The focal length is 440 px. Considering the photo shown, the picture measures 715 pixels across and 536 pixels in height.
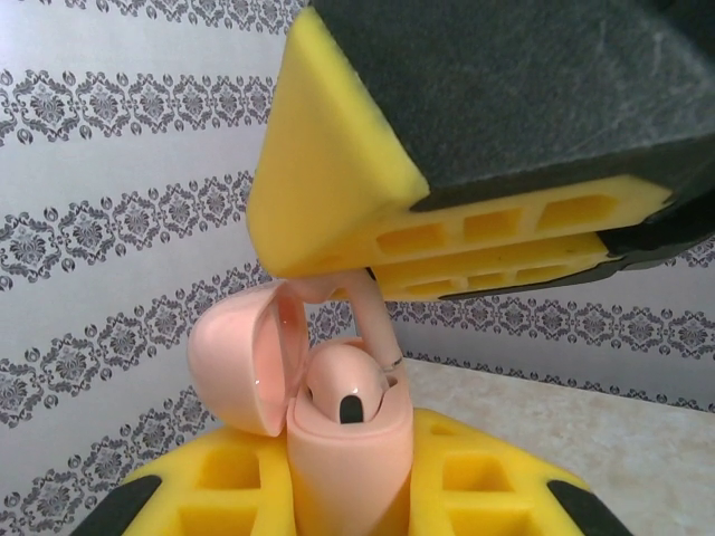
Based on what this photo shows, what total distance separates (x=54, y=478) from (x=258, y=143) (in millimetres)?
504

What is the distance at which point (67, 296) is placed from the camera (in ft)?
1.553

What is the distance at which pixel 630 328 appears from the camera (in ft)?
2.068

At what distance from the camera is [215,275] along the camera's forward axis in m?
0.626

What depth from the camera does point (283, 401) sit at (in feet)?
0.243

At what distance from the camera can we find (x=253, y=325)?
0.066 m

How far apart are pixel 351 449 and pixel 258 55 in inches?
28.40

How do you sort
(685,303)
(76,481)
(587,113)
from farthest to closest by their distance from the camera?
(685,303) → (76,481) → (587,113)

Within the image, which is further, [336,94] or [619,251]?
[619,251]

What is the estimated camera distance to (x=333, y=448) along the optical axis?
0.200 ft

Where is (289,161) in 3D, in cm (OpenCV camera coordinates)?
(-0.9, -1.7, 6.6)

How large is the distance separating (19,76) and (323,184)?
1.720 feet

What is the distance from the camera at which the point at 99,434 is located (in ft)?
1.658

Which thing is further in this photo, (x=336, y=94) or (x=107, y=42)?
(x=107, y=42)

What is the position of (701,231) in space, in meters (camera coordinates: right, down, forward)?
(0.062, -0.007, 0.076)

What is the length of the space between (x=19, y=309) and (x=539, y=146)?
20.88 inches

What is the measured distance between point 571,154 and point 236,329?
0.162 feet

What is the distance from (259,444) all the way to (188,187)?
57.1 cm

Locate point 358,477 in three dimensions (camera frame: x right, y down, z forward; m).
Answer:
(0.001, 0.029, 0.061)

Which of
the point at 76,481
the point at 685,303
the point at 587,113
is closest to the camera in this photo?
the point at 587,113

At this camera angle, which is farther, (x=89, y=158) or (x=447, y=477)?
(x=89, y=158)

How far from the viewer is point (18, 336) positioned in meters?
0.438

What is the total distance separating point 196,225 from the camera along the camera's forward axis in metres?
0.597
